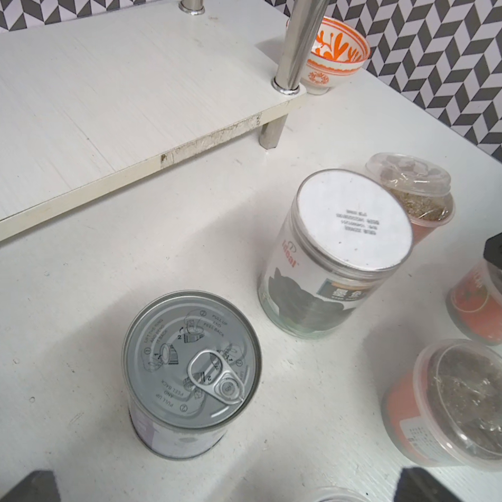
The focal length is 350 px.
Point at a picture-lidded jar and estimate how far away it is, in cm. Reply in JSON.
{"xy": [343, 246], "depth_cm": 22.3}
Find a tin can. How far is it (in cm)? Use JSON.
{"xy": [191, 347], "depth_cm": 19.1}
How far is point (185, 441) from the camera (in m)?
0.19
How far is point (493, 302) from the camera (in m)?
0.30
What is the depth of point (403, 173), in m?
0.33
